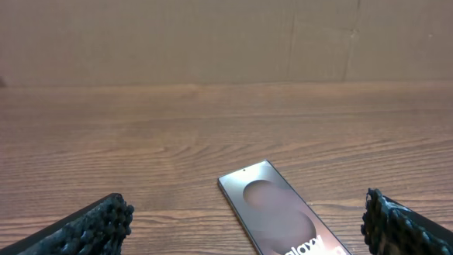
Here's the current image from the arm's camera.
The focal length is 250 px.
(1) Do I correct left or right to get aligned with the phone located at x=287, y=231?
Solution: right
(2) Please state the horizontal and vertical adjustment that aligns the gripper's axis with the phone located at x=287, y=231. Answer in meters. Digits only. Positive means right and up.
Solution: 0.041, -0.153
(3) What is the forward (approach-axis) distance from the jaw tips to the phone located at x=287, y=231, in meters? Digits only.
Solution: 0.114
